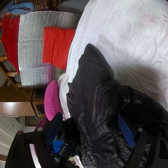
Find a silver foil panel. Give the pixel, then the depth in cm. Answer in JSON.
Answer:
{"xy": [32, 51], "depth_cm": 71.0}

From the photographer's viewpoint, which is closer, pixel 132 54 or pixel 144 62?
pixel 144 62

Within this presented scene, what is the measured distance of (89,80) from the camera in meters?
0.190

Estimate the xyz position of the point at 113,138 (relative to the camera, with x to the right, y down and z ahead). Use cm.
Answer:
(5.8, 10.6, 12.3)

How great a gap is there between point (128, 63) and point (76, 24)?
0.792 m

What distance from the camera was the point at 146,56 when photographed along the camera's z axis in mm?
91

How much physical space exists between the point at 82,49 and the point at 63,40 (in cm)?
38.3

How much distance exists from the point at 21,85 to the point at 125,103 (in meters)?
1.344

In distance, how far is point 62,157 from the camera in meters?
0.176

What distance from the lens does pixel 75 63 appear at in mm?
418

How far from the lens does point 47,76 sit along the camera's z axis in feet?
3.282

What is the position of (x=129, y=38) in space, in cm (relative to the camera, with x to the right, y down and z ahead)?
(8.4, -9.0, 11.7)

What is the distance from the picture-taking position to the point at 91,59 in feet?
0.602

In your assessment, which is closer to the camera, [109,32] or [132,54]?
[132,54]

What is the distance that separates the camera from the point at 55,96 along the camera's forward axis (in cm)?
61.0

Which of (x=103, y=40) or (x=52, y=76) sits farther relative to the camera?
(x=52, y=76)

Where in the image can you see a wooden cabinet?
(10, 101)

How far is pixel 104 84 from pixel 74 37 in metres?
0.478

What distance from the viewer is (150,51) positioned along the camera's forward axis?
82 mm
